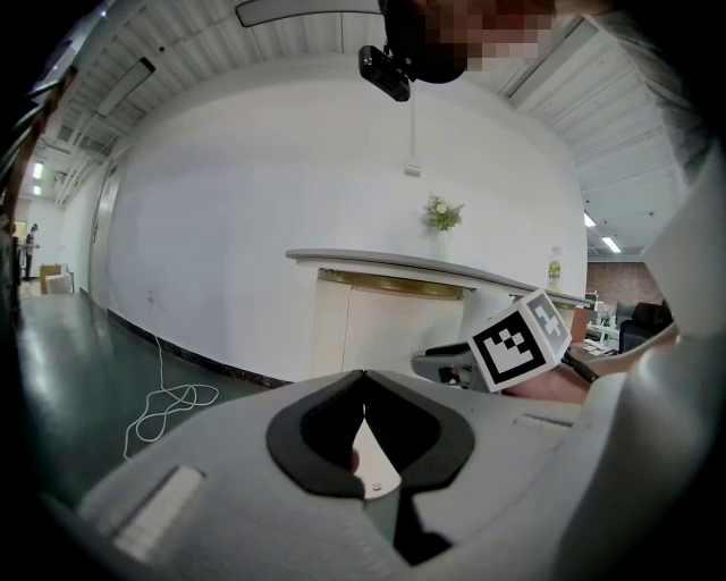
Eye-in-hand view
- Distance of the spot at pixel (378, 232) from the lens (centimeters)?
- It's roughly 79.9 centimeters from the lens.
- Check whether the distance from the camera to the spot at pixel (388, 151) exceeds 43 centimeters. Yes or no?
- Yes
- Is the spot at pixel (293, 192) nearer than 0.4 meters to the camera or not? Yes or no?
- No
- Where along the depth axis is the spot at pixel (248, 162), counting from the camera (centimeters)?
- 73.6 centimeters or so.
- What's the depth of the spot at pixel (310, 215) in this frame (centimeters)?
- 78.1 centimeters from the camera.
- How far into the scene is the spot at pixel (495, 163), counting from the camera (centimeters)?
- Roughly 78.7 centimeters from the viewpoint.
